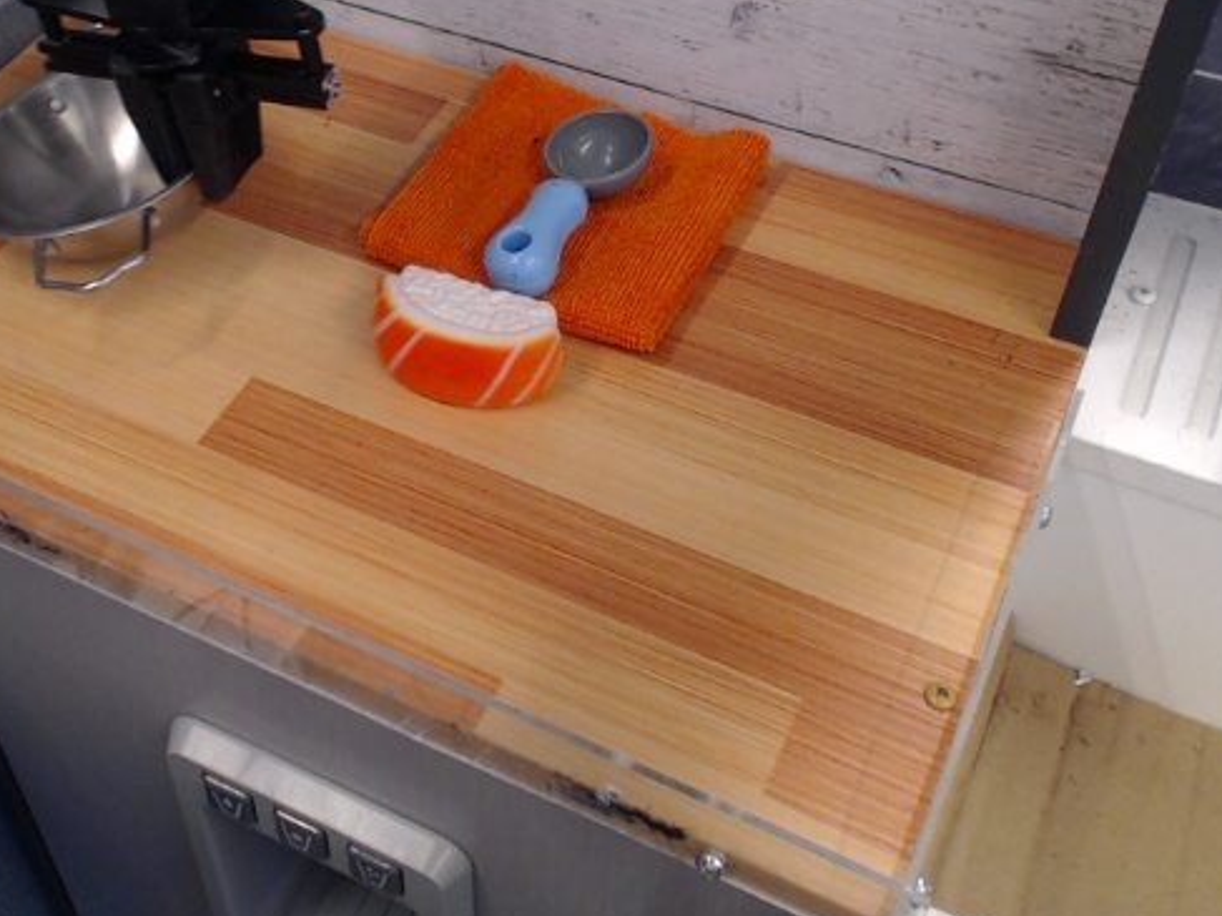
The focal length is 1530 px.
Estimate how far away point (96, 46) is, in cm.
47.6
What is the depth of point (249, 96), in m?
0.46
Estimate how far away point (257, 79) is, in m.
0.45
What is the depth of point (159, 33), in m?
0.44
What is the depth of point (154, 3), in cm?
43.7
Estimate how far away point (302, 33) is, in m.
0.43
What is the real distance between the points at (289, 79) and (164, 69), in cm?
4.3
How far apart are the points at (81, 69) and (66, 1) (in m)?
0.02
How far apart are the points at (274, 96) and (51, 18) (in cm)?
7.8
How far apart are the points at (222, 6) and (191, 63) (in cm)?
2.3
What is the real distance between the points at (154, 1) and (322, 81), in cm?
5.3
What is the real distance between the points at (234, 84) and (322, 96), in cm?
3.0
